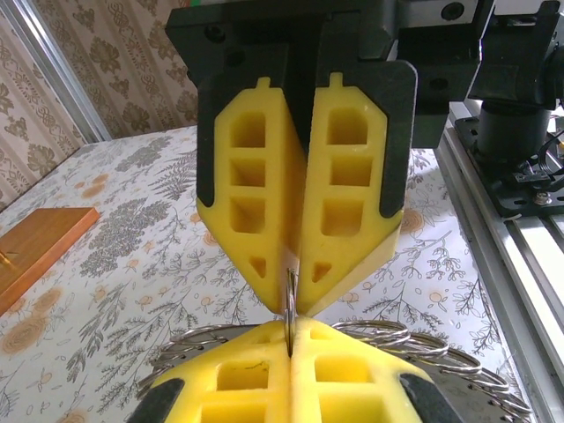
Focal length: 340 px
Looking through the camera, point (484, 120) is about 359 millimeters away.
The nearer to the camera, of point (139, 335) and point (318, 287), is point (318, 287).
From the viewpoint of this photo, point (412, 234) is 329 millimeters away.
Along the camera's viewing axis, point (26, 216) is 514 millimeters out.
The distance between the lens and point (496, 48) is 294 millimeters.
